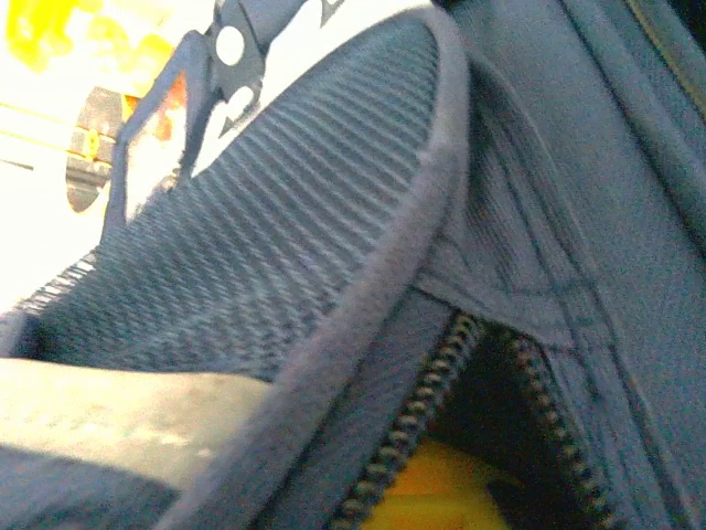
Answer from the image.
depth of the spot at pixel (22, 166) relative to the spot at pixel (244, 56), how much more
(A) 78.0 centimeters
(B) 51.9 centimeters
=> B
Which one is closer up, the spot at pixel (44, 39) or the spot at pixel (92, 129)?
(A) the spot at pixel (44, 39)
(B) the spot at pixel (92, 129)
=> A
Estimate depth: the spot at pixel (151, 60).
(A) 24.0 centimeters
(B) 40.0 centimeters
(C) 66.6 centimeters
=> B
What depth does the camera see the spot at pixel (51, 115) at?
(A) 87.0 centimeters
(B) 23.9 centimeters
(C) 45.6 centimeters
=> C
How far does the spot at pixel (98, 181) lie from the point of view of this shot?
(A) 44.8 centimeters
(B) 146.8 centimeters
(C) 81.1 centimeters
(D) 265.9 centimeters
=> A
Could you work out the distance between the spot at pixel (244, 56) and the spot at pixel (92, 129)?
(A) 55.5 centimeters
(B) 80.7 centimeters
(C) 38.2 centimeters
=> C
